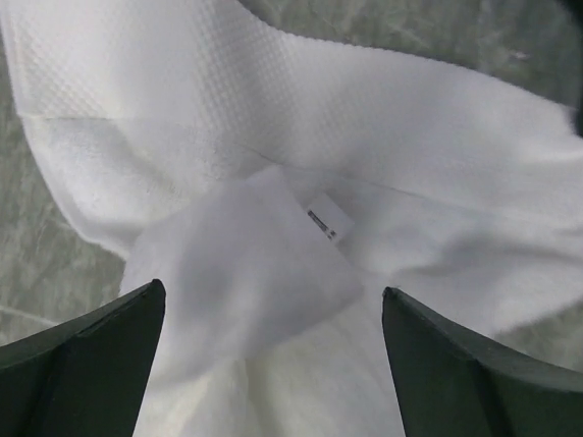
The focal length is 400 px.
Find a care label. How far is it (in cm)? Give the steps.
Position in the image: (331, 219)
Endpoints: (312, 201), (346, 234)
Size in the image = √((346 − 312)² + (234 − 201)²) = 47 px
Real size ≈ 2.8 cm
Distance = focal length × real size / size in the image = 400 × 2.8 / 47 = 23.8 cm
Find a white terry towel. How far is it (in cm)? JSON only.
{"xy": [478, 203], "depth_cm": 23.2}
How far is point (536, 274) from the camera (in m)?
0.234
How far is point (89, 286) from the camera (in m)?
0.253
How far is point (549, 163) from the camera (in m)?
0.227
